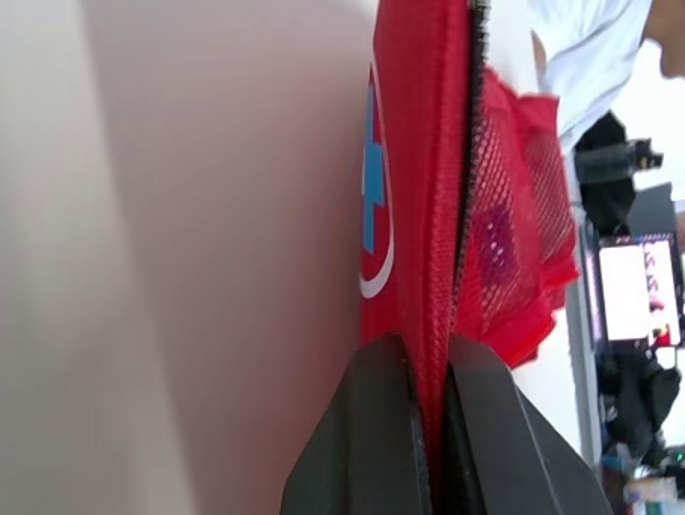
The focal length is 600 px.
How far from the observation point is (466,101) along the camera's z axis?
0.07 m

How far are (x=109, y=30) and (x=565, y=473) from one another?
110mm

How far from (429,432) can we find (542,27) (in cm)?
97.5

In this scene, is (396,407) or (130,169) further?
(130,169)

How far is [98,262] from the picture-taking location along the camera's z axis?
4.05 inches

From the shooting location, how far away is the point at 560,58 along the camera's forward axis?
953 mm

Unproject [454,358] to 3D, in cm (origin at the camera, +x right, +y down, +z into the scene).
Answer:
(1.4, 1.2, 7.2)

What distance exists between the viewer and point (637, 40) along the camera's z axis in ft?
3.17

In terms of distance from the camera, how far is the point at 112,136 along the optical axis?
0.367ft

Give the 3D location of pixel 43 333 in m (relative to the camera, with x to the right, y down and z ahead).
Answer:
(-0.046, 0.012, 0.092)

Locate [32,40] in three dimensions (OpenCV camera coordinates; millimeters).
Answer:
(-52, -36, 102)

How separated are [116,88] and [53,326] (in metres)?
0.05

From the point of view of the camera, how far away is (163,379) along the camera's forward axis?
10.7 cm

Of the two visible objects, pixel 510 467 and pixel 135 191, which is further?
pixel 135 191

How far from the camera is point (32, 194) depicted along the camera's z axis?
3.78 inches

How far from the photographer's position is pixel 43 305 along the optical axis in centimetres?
9.3

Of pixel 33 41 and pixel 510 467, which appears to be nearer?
pixel 510 467

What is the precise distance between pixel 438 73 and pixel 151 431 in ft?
0.25

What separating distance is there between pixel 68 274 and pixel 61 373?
0.02 meters

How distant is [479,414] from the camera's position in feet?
0.21
